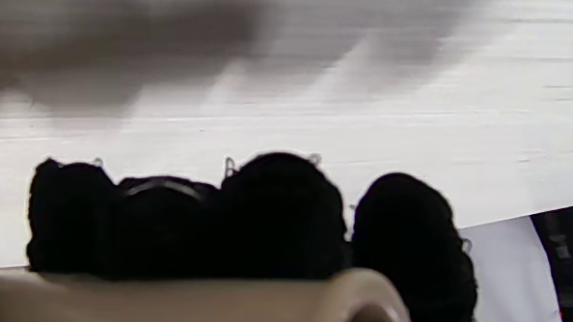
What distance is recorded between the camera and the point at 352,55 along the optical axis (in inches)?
4.50

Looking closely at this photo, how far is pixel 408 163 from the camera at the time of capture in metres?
0.225

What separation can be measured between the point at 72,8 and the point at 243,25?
30 millimetres

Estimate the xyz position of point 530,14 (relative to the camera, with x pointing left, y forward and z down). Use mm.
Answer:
(-46, 107, -28)

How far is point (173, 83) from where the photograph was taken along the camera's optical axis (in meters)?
0.116

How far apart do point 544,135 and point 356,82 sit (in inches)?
4.26

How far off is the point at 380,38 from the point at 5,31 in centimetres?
7.1

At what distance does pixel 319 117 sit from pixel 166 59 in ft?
0.190

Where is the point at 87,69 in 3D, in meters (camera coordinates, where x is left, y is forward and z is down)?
(0.041, 0.104, -0.019)

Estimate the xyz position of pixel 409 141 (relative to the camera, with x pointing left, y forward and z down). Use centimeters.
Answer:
(-4.2, 18.9, -0.7)

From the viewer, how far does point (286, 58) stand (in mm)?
111

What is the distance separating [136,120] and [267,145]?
51 mm

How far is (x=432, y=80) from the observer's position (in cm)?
13.4

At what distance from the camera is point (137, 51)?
0.326 ft

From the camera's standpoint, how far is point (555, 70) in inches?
5.47

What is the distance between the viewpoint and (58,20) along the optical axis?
0.085 m

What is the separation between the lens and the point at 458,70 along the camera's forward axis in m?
0.131

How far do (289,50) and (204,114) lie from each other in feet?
0.128
